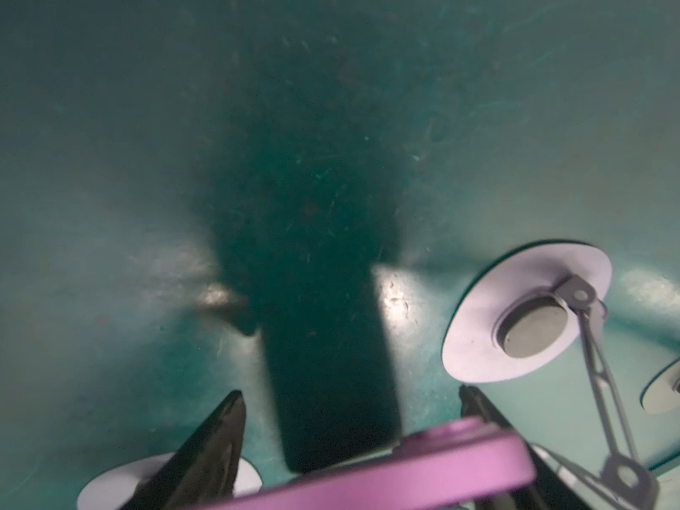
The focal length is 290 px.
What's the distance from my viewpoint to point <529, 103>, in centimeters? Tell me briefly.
Estimated at 8.3 cm.
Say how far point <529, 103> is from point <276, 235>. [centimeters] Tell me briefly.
Best guess: 8.6 cm.
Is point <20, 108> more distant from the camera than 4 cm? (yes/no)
Yes
